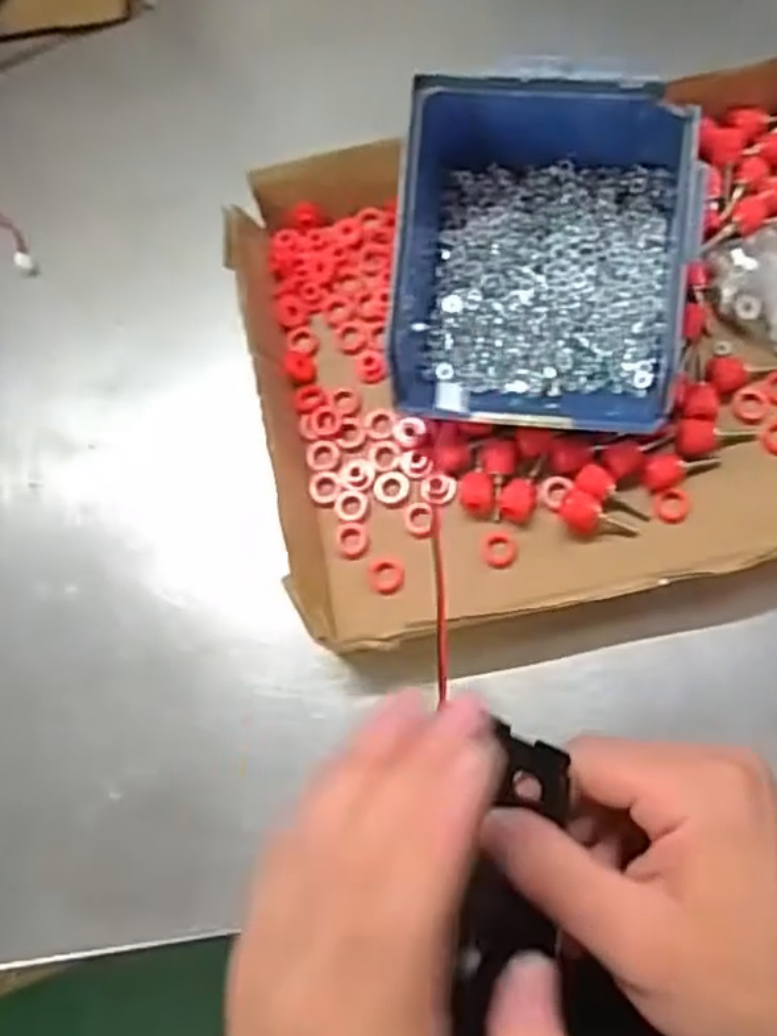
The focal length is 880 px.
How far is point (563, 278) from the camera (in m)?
0.35
